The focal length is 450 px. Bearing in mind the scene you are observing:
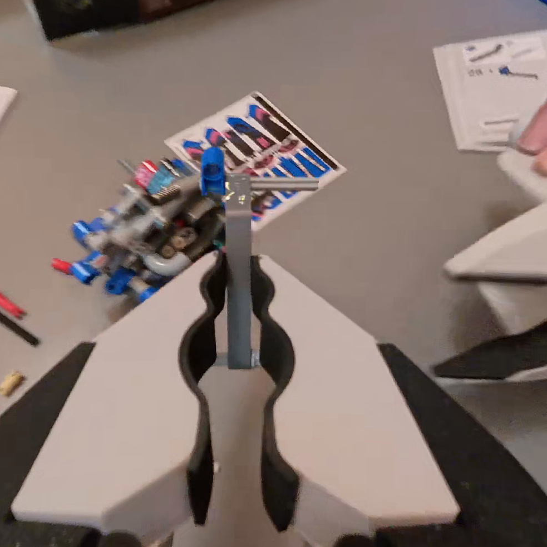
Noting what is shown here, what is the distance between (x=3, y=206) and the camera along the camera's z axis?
0.244m

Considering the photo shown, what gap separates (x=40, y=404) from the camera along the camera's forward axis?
77 millimetres

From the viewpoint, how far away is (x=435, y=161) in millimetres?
315

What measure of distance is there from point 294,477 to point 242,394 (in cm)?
15.2

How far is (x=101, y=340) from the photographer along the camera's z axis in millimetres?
94

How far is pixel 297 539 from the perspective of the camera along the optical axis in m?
0.187

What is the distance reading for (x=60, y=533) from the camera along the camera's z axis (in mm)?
57

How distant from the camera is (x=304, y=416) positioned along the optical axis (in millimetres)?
78

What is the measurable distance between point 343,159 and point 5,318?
221 mm

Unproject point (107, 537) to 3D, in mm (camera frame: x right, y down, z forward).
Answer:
(-23, 36, 57)

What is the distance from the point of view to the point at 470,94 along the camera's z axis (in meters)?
0.348

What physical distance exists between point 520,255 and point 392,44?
0.296 m

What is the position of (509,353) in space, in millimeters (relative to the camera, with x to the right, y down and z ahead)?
(80, 29, 160)

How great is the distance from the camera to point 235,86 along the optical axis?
0.320 meters

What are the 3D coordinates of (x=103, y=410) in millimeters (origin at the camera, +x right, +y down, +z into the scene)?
(-31, 25, 76)
